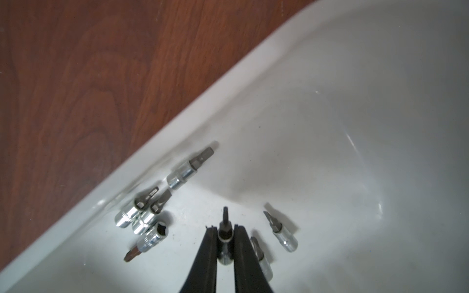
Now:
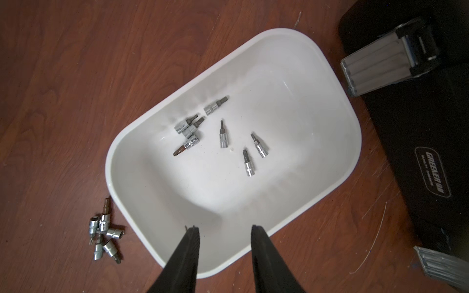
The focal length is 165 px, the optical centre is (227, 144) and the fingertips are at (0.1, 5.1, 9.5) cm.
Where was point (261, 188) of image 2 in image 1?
[281, 285]
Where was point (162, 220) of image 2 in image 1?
out of view
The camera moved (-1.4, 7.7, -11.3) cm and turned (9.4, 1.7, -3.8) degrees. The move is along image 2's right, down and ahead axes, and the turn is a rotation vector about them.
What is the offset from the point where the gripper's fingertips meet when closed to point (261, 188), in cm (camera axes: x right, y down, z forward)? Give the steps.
Same point in image 1: (281, 285)
Lens distortion: small
Corrected for the turn = (281, 285) rotated by (-9.4, -1.7, 3.8) degrees = (273, 342)
Shift in y = 342 - 188 = 154 px
Pixels from centre = 342 - 144 = 198 px
Depth = (focal length * move down - pixels from centre * move ahead) / shift = (165 * 7.7 - 198 * (-11.3)) / 154 = (1270.5 - (-2237.4)) / 154 = 3507.9 / 154 = 22.8 cm
Right of the camera: about 4.7 cm
Down from the camera: about 5.7 cm
From the fingertips = (right, down, depth) - fingertips = (4.7, 5.7, 22.8) - (0.1, 5.1, 9.5) = (4.6, 0.6, 13.3) cm
Between the fingers? no
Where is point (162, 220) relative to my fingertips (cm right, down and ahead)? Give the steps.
Same point in image 1: out of view, so can't triangulate
Depth by eye: about 19.5 cm
Right of the camera: about -7.6 cm
Down from the camera: about 8.4 cm
From the fingertips = (right, down, depth) - fingertips = (-7.6, 8.4, 19.5) - (0.1, 5.1, 9.5) = (-7.7, 3.3, 10.0) cm
Between the fingers? no
